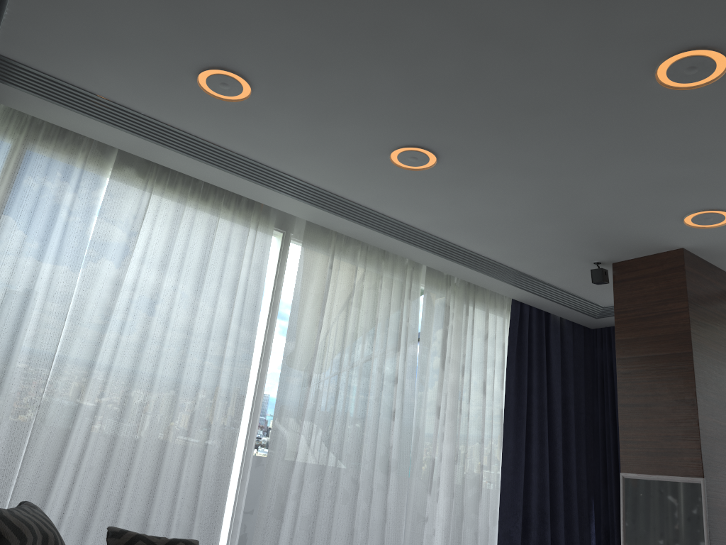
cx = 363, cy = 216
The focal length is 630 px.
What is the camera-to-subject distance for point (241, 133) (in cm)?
327

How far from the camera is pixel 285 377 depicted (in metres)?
3.92

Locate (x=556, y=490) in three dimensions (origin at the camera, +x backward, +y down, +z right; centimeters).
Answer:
(-507, 221, 156)

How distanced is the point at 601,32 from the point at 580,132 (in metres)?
0.69

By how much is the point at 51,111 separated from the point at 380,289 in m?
2.40

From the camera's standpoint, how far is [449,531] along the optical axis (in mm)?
4340

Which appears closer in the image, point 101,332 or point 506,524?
point 101,332

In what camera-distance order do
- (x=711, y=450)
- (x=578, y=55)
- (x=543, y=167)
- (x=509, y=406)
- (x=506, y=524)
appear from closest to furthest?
(x=578, y=55) < (x=543, y=167) < (x=711, y=450) < (x=506, y=524) < (x=509, y=406)

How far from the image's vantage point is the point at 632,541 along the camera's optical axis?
3.58 metres

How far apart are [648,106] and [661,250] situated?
169cm

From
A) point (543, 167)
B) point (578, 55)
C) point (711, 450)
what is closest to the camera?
point (578, 55)

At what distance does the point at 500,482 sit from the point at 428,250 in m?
1.88

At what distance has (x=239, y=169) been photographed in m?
3.65

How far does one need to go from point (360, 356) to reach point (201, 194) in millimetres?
1542

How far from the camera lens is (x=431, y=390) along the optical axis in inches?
182

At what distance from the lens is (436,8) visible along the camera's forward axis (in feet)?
7.43

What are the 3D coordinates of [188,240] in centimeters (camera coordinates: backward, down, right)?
(-382, 14, -106)

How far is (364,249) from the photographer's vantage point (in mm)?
4580

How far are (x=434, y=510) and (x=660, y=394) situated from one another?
5.64ft

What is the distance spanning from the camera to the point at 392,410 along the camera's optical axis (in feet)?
14.1

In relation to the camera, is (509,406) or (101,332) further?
(509,406)

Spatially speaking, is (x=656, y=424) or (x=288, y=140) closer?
(x=288, y=140)

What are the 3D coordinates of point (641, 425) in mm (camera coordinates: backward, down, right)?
(-3780, 1260, 1680)
